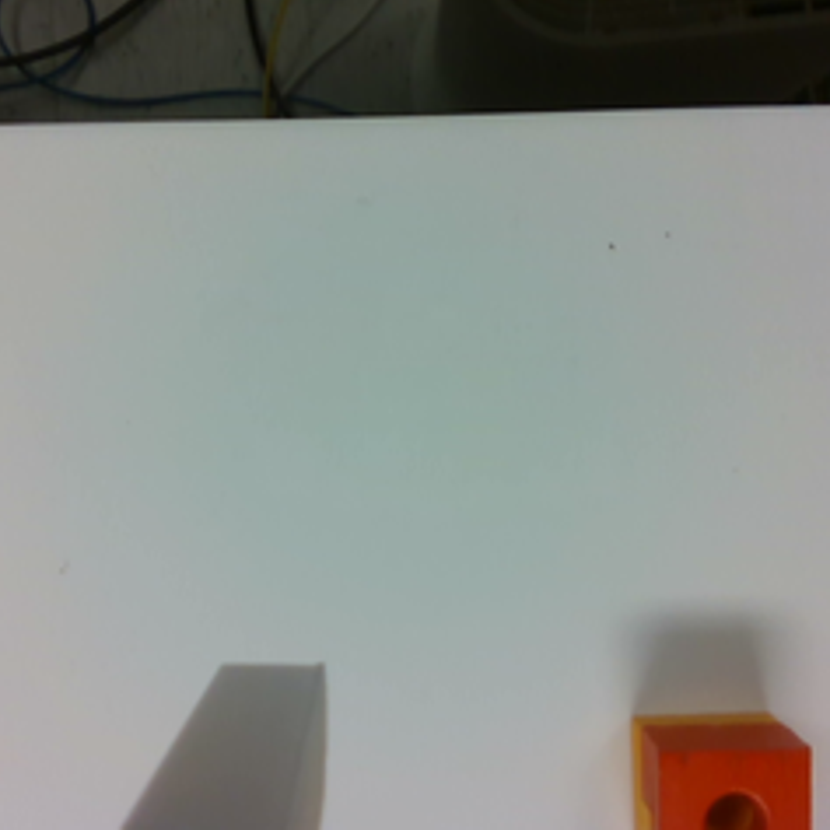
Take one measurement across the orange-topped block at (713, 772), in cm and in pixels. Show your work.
Physical size ≈ 4.5 cm
Edges: (635, 772), (810, 772)
Apparent size = 810 − 635 = 175 px
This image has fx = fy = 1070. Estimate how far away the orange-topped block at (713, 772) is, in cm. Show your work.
Distance = focal length × physical size ÷ apparent size = 1070 × 4.5 ÷ 175 = 27.5 cm
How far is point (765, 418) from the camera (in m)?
0.307
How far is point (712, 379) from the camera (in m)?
0.307
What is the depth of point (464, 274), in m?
0.306
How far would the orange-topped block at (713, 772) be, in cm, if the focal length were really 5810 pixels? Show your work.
Distance = focal length × physical size ÷ apparent size = 5810 × 4.5 ÷ 175 = 149.4 cm
